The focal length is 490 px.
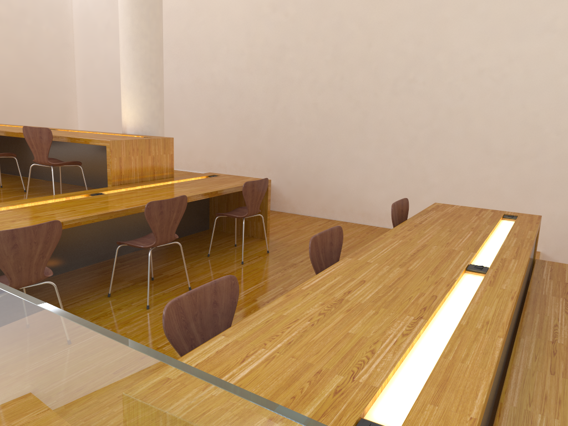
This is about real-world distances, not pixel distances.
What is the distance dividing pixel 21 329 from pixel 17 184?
466 centimetres

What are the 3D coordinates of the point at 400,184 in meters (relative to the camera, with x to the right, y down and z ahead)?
(1.29, -0.32, 5.47)

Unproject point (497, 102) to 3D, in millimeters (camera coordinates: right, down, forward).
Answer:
(2108, -1085, 4849)

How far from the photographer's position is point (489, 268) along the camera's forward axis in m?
2.26

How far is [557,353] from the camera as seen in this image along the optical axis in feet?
7.01

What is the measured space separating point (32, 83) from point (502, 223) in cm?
675

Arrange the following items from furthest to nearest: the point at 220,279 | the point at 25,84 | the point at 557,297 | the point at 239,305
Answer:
the point at 25,84 → the point at 239,305 → the point at 557,297 → the point at 220,279

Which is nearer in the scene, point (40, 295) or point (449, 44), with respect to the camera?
point (40, 295)

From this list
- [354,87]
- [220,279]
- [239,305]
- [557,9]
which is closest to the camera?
[220,279]

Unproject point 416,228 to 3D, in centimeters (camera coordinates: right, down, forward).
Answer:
(81, 10, 299)

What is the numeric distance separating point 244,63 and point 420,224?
3.92m

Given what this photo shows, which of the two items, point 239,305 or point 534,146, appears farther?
point 534,146

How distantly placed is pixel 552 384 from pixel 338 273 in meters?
0.92

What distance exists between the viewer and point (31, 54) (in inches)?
281

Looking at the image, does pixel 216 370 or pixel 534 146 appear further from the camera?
pixel 534 146

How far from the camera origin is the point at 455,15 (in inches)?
193

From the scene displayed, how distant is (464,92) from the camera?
4.99m

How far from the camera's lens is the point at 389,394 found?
1262mm

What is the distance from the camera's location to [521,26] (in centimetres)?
464

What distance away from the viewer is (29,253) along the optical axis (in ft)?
7.84

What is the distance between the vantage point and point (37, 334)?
1289 millimetres

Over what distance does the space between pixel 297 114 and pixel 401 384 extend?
4.94 metres

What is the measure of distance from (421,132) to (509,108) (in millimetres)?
875
